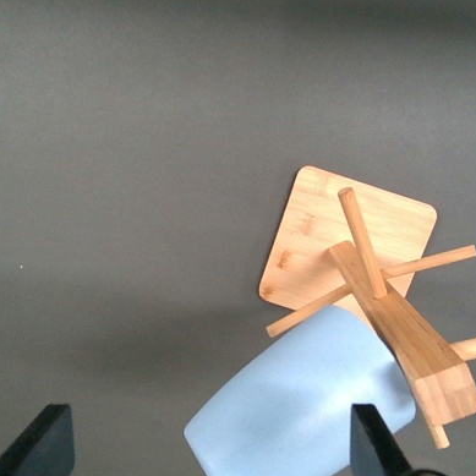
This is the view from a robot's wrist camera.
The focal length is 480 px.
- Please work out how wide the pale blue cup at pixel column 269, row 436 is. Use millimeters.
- roughly 70 millimeters
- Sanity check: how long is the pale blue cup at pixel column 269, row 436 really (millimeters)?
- roughly 108 millimeters
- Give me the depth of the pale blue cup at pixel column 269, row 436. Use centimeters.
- roughly 22.7 centimeters
